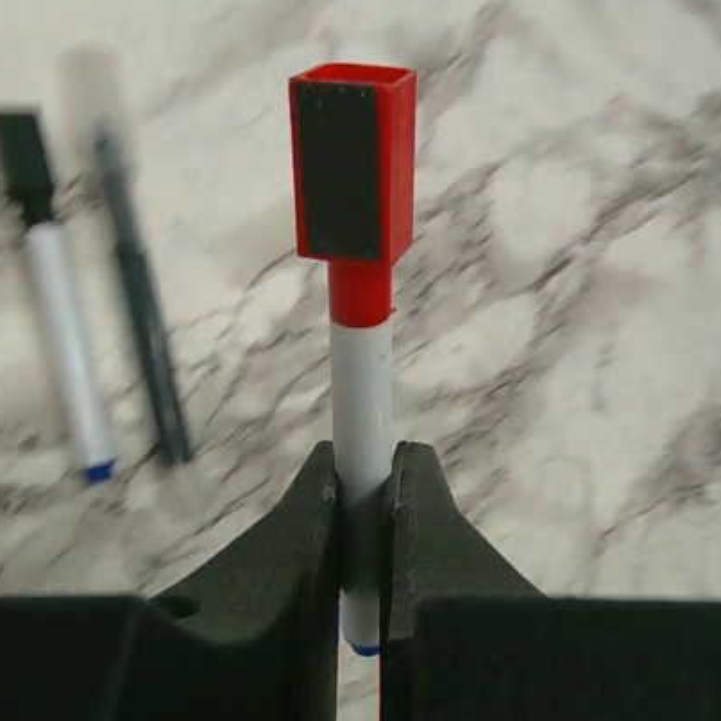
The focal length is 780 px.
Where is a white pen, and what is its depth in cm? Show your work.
Position in the image: (16, 126)
Edge pixels: (11, 110), (101, 482)
Apparent span = sqrt((101 - 11)**2 + (482 - 110)**2) = 383 px
Real span ~ 10.5 cm
Distance = focal length * real span / apparent span = 780 * 10.5 / 383 = 21.4 cm
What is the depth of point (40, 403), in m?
0.21
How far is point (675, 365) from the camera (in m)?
0.36
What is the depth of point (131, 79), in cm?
24.2
